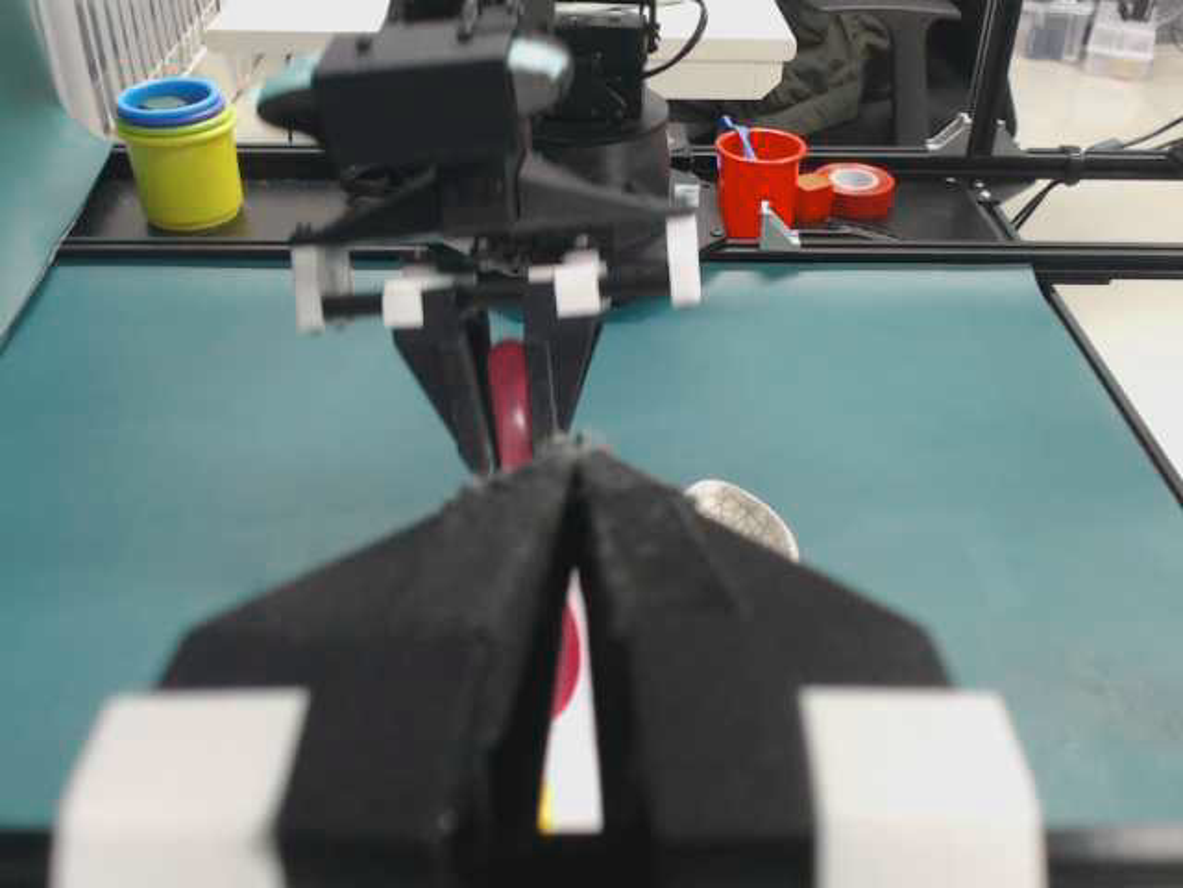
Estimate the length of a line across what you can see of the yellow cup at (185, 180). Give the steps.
Real size ≈ 7.2 cm
Opposite edges: (177, 129), (193, 229)
Apparent size = √((193 - 177)² + (229 - 129)²) = 101 px
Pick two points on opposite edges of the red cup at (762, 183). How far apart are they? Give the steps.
Real size ≈ 5.7 cm
Opposite edges: (717, 185), (797, 182)
Apparent size = √((797 - 717)² + (185 - 182)²) = 80 px
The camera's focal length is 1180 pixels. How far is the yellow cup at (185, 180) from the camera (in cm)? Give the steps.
Depth = focal length · real size / apparent size = 1180 · 7.2 / 101 = 84.1 cm
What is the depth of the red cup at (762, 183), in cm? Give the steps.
Depth = focal length · real size / apparent size = 1180 · 5.7 / 80 = 84.1 cm
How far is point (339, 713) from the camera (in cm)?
6.1
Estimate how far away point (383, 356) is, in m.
0.714
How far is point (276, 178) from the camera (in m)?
0.941
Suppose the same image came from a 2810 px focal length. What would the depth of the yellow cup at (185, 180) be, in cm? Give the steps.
Depth = focal length · real size / apparent size = 2810 · 7.2 / 101 = 200.3 cm
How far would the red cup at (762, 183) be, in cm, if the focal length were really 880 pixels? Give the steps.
Depth = focal length · real size / apparent size = 880 · 5.7 / 80 = 62.7 cm
